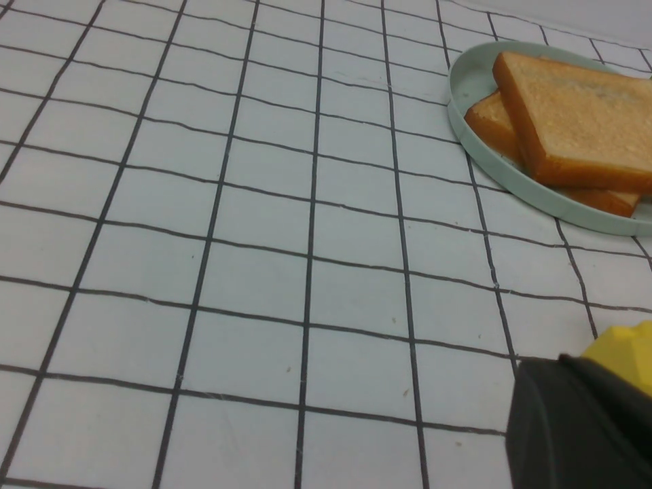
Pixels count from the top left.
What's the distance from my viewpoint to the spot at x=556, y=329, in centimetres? 29.4 centimetres from the camera.
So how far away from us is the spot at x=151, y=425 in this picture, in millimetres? Approximately 212 millimetres.
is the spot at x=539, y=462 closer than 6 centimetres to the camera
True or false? false
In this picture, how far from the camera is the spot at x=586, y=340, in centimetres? The spot at x=586, y=340 sits about 29.4 centimetres away.
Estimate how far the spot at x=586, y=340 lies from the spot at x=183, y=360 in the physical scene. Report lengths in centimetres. Estimated: 18.9 centimetres.
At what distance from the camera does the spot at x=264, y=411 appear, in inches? Approximately 8.9 inches.
